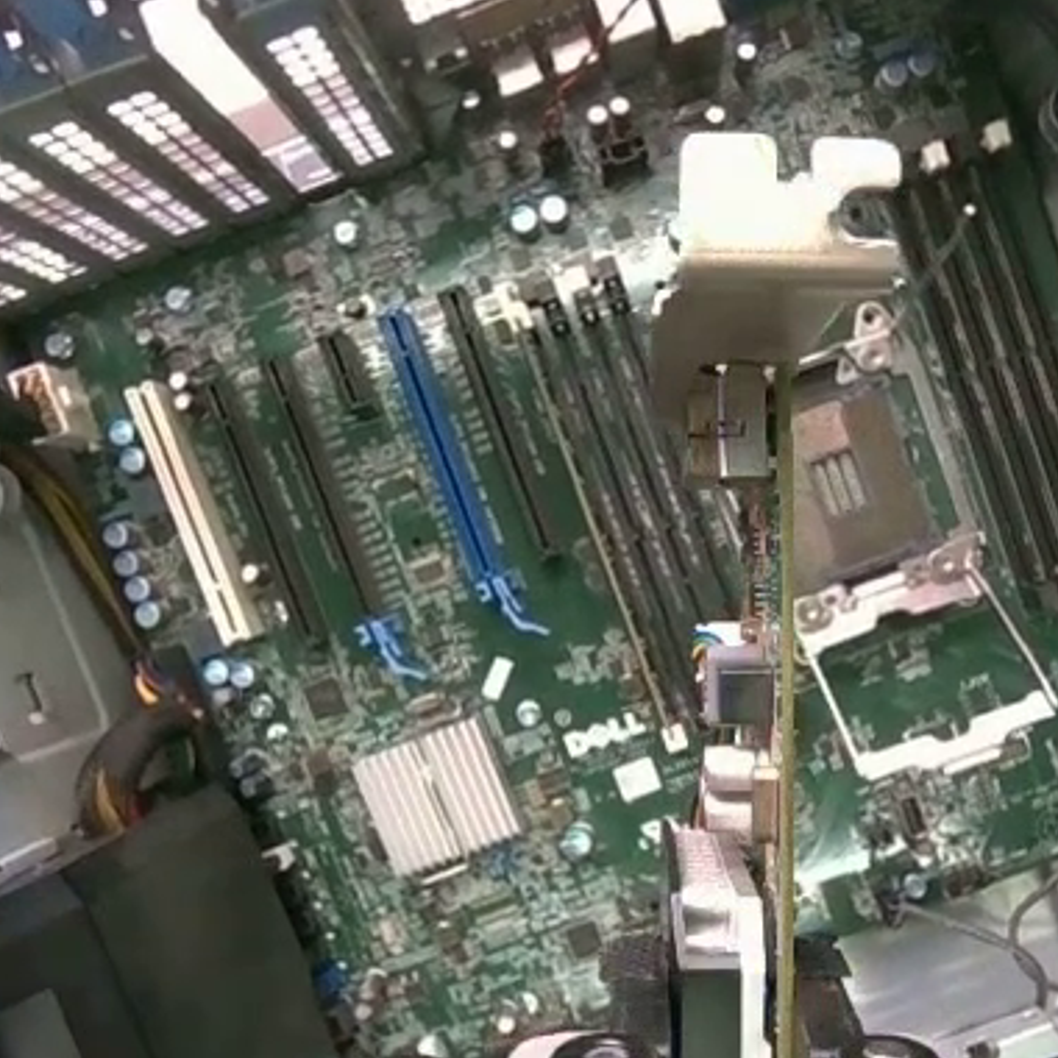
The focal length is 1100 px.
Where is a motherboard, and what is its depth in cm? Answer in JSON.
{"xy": [471, 652], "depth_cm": 36.1}
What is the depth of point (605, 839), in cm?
36.6
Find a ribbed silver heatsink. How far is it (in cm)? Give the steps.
Pixel: (435, 789)
Edges: (374, 822), (496, 774)
Apparent size = sqrt((496 - 374)^2 + (822 - 774)^2) = 131 px
Physical size: about 4.2 cm
Distance from the camera = focal length * physical size / apparent size = 1100 * 4.2 / 131 = 35.3 cm
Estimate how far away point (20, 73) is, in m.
0.240
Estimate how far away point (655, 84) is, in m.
0.345
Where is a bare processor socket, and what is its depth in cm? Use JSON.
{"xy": [878, 555], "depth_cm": 35.6}
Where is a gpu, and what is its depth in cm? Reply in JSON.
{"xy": [722, 934], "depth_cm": 13.6}
